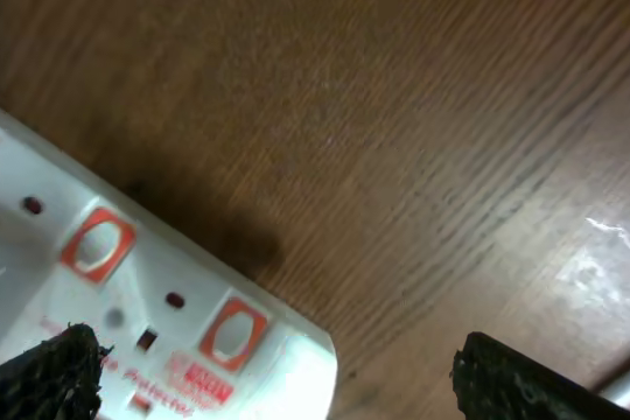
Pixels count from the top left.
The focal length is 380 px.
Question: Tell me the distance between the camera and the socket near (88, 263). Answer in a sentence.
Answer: It's about 5 inches away.

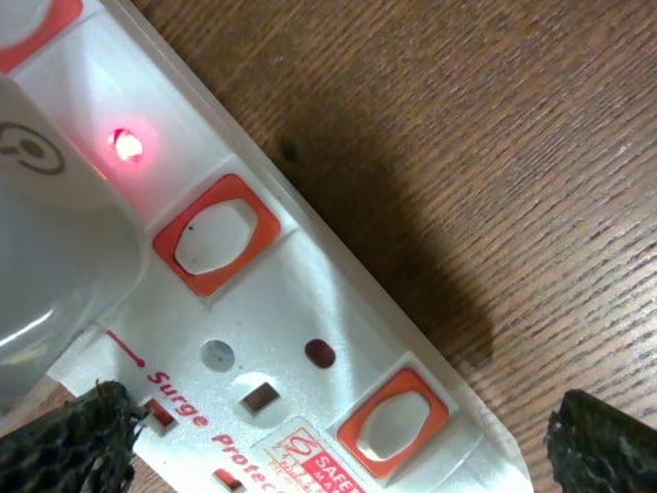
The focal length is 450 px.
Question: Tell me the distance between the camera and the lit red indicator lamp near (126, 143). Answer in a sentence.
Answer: It's about 3 inches away.

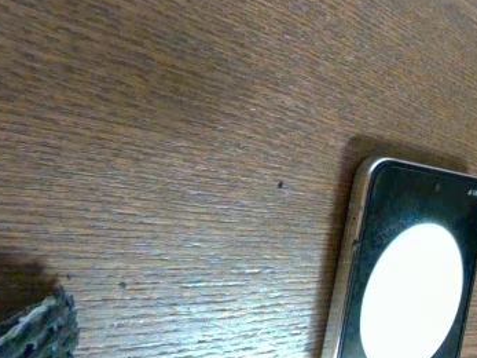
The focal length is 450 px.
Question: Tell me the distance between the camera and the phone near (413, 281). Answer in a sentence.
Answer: It's about 6 inches away.

